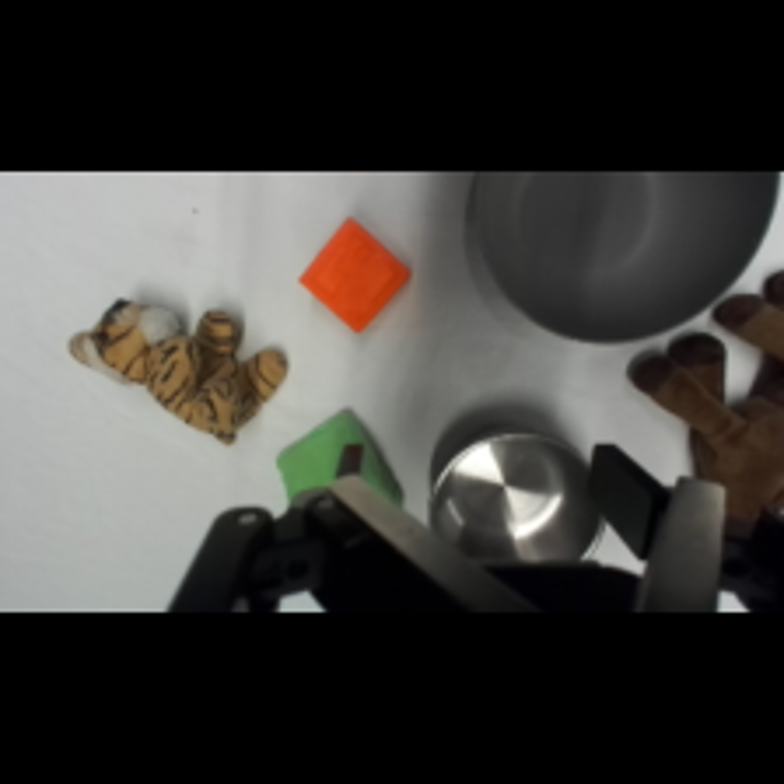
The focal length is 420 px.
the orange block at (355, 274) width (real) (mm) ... 53
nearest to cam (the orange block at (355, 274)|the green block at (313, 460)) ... orange block
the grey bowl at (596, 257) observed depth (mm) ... 313
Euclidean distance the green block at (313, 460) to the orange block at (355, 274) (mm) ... 154
